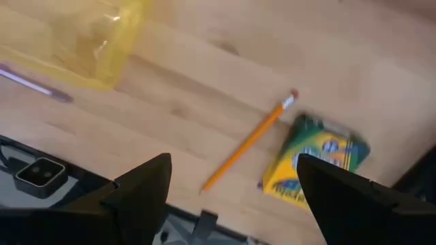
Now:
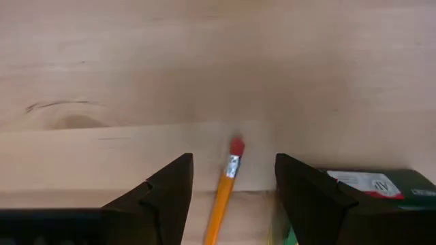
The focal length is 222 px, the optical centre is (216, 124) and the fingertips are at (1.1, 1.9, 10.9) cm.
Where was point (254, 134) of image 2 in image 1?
[303, 91]
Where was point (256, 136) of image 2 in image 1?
[304, 93]
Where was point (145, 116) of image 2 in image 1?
[257, 57]
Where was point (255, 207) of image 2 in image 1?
[279, 132]
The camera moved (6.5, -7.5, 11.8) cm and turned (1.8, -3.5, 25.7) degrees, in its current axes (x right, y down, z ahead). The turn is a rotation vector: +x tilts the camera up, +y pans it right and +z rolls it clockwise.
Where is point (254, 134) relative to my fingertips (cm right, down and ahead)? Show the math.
Match in image 1: (303, 91)
Lens distortion: small
Corrected for the turn = (303, 91) rotated by (-1.8, 3.5, -25.7) degrees = (296, 59)
Parallax in y = 59 - 134 = -75 px
Pixels from centre = 59 - 124 = -65 px
Depth = (focal length * move down - pixels from centre * move ahead) / parallax = (222 * (-7.5) - (-65) * 11.8) / (-75) = (-1665 - (-767)) / (-75) = -898 / (-75) = 12.0 cm
Right of the camera = (x - centre x) * depth / focal length = (254 - 216) * 12.0 / 222 = 2.1 cm
Down from the camera = (y - centre y) * depth / focal length = (134 - 124) * 12.0 / 222 = 0.5 cm
Offset = (right, down, depth) - fingertips = (2.1, 0.5, 12.0) - (1.1, 1.9, 10.9) = (1.0, -1.4, 1.1) cm
Would closing now pinch that exact spot? maybe
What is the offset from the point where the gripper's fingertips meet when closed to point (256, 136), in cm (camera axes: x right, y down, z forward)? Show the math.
Match in image 1: (304, 93)
Lens distortion: small
Corrected for the turn = (304, 93) rotated by (-1.8, 3.5, -25.7) degrees = (298, 61)
Parallax in y = 61 - 136 = -75 px
Pixels from centre = 61 - 124 = -63 px
Depth = (focal length * move down - pixels from centre * move ahead) / parallax = (222 * (-7.5) - (-63) * 11.8) / (-75) = (-1665 - (-743.4)) / (-75) = -921.6 / (-75) = 12.3 cm
Right of the camera = (x - centre x) * depth / focal length = (256 - 216) * 12.3 / 222 = 2.2 cm
Down from the camera = (y - centre y) * depth / focal length = (136 - 124) * 12.3 / 222 = 0.7 cm
Offset = (right, down, depth) - fingertips = (2.2, 0.7, 12.3) - (1.1, 1.9, 10.9) = (1.1, -1.2, 1.4) cm
Would closing now pinch that exact spot? no
